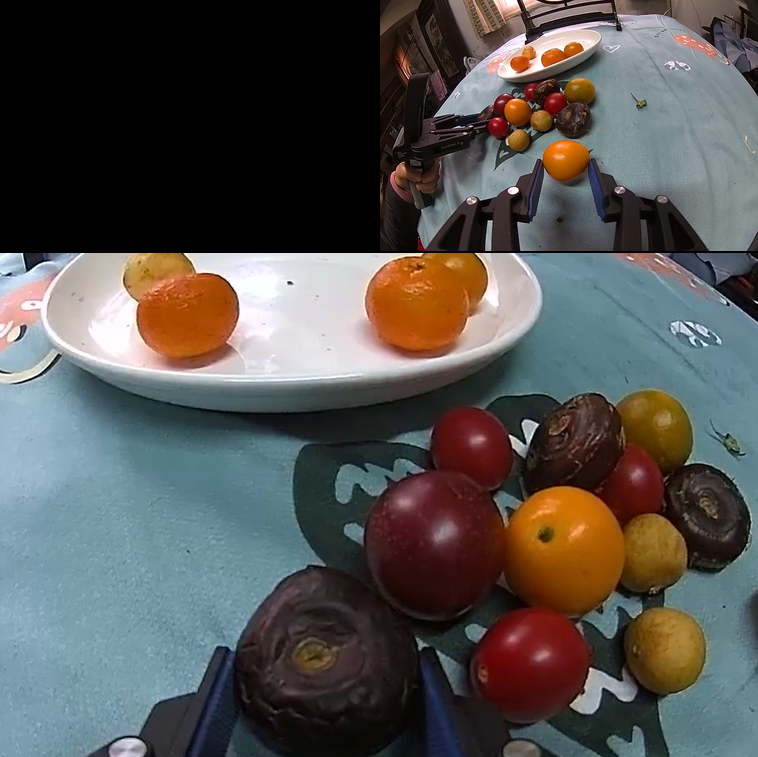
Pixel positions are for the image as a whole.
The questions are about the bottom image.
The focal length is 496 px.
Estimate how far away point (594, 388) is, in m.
0.217
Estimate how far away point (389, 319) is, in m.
0.193
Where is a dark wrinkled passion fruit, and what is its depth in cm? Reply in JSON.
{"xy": [328, 675], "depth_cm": 10.4}
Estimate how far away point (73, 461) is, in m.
0.168
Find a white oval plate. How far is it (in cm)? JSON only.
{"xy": [291, 377], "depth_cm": 14.7}
